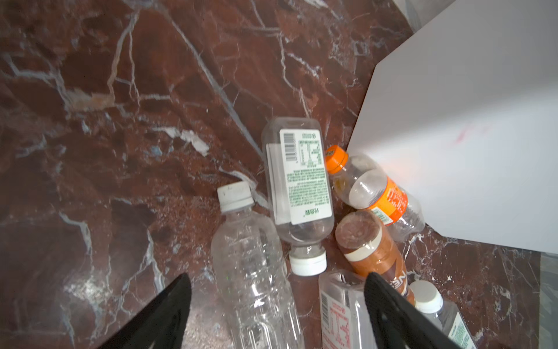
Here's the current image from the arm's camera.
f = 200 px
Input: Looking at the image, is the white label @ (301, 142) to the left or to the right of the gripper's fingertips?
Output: Right
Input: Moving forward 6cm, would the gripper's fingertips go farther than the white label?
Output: No
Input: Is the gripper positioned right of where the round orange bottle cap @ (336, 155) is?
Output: No
